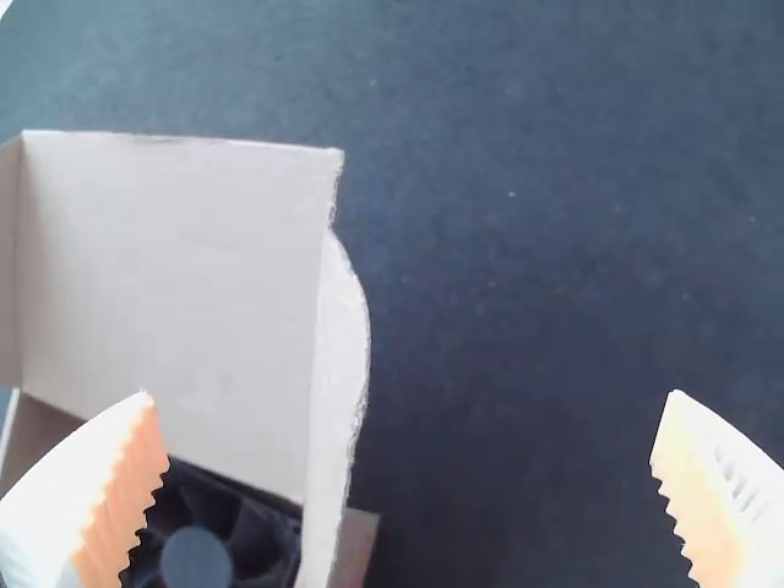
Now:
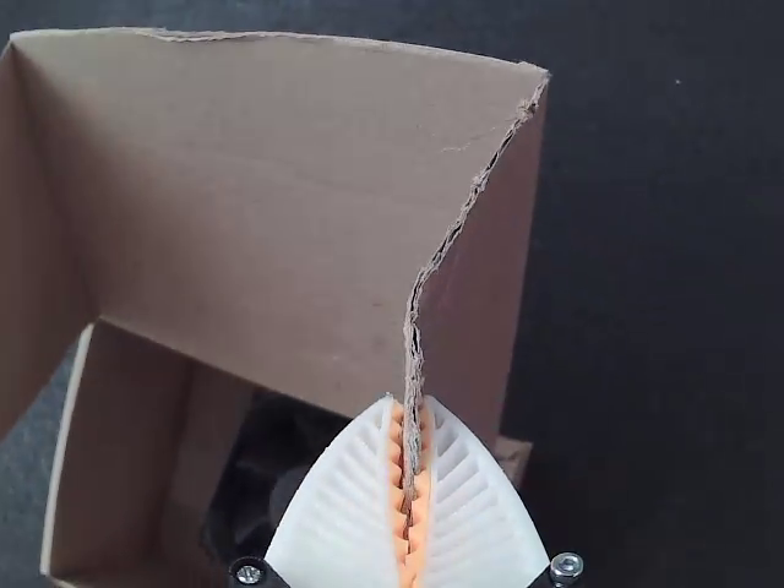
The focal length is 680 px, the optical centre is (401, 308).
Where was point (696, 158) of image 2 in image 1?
[527, 262]
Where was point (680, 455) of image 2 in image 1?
[514, 522]
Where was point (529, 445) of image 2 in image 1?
[378, 516]
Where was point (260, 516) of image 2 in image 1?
[150, 569]
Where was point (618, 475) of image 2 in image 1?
[456, 541]
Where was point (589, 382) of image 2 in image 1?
[426, 461]
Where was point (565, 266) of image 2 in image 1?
[404, 363]
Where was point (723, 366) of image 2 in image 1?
[552, 443]
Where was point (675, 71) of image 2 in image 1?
[512, 185]
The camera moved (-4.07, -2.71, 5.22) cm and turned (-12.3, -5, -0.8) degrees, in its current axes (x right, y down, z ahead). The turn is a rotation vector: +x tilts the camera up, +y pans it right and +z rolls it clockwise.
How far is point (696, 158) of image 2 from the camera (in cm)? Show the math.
In image 1: (527, 262)
Lens distortion: too large to triangulate
Estimated depth ≈ 28.4 cm
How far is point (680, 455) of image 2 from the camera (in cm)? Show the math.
In image 1: (514, 522)
Lens distortion: too large to triangulate
Estimated depth ≈ 26.6 cm
